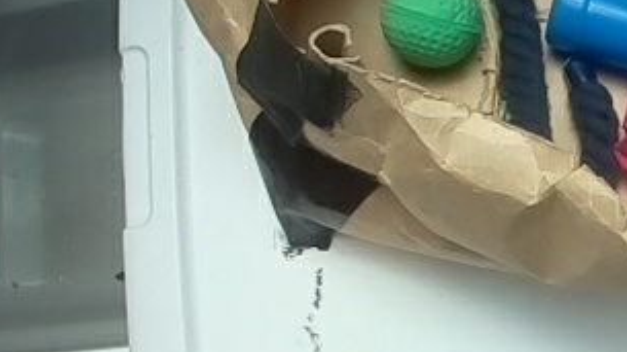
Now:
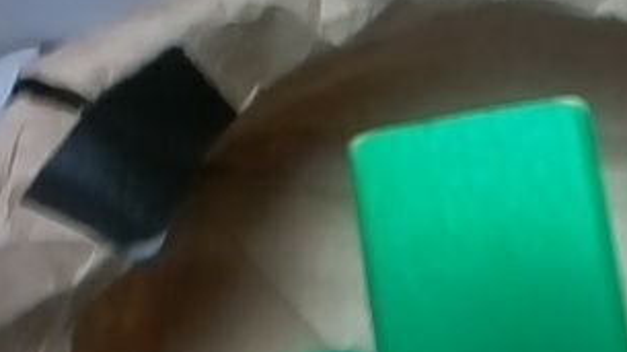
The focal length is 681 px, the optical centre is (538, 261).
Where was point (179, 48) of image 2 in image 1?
out of view
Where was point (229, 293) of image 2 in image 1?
out of view
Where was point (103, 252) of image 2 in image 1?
out of view
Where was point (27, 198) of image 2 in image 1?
out of view
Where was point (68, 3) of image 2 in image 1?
out of view
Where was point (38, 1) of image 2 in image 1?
out of view
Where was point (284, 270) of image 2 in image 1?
out of view
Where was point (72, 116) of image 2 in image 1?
out of view
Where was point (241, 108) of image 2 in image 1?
out of view
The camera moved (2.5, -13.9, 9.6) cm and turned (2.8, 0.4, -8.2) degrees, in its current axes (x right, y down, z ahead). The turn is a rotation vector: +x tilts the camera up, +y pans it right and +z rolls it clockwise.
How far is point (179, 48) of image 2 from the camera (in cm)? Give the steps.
Match in image 1: out of view, so can't triangulate
Depth by eye ≈ 12.0 cm
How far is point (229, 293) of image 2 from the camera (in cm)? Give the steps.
Match in image 1: out of view, so can't triangulate
Depth by eye ≈ 21.2 cm
